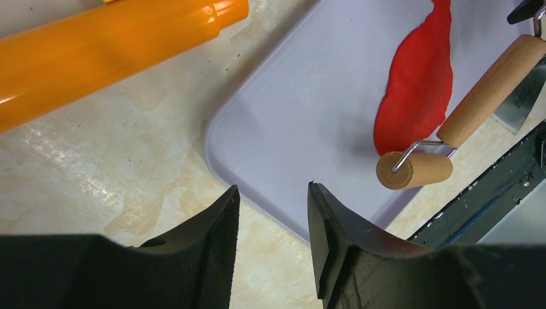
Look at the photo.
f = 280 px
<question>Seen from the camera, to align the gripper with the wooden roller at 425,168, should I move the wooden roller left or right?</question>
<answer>left</answer>
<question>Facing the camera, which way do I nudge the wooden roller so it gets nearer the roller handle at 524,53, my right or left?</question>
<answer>left</answer>
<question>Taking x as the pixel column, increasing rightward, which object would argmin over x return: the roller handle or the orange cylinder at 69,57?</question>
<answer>the orange cylinder</answer>
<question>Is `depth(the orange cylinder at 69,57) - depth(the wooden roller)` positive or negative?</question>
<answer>negative</answer>
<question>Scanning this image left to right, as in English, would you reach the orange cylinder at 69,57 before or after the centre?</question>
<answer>before</answer>
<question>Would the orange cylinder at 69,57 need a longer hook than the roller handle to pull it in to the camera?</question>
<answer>no</answer>
